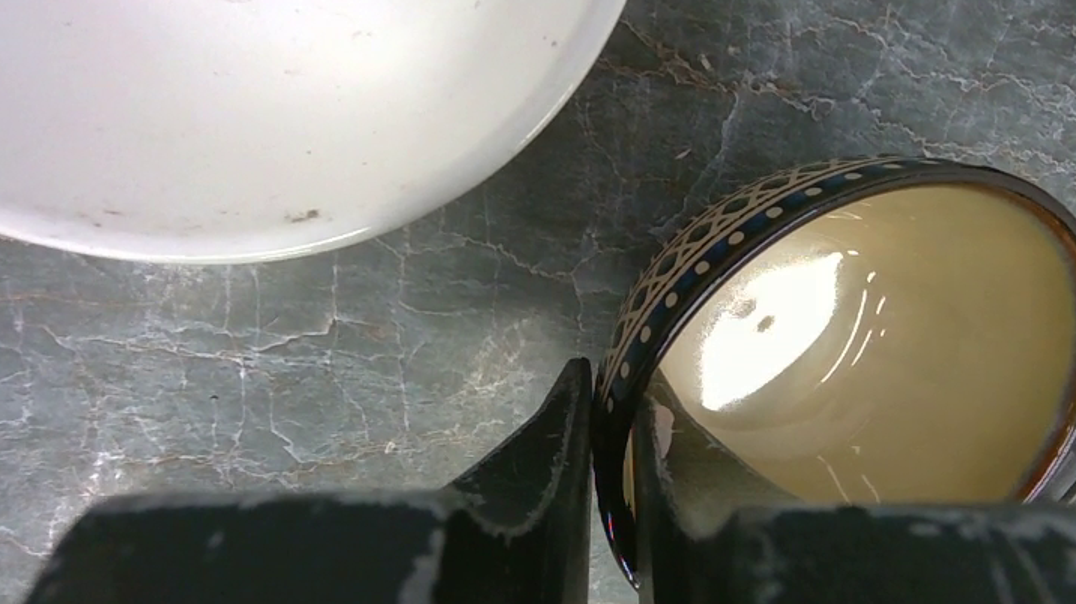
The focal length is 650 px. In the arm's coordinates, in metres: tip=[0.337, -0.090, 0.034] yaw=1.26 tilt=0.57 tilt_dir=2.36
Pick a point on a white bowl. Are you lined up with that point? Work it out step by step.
White bowl: pixel (254, 89)
Spot straight below the gripper: (588, 331)
Offset right in the picture ≈ -0.064 m
Offset up in the picture ≈ 0.065 m
Picture right, in the arm's axes = (cos(yaw), sin(yaw)) = (cos(1.26), sin(1.26)) = (0.306, 0.952)
Picture up, in the arm's axes = (-sin(yaw), cos(yaw)) = (-0.952, 0.306)
Move = offset right × picture right + offset up × picture up = -0.064 × (0.306, 0.952) + 0.065 × (-0.952, 0.306) = (-0.081, -0.041) m
New position = tip + move = (0.337, -0.090) + (-0.081, -0.041) = (0.256, -0.131) m
Length of the move = √((-0.081)² + (-0.041)²) = 0.091 m
Lined up (within 0.02 m)? 0.091 ≥ 0.02, so no
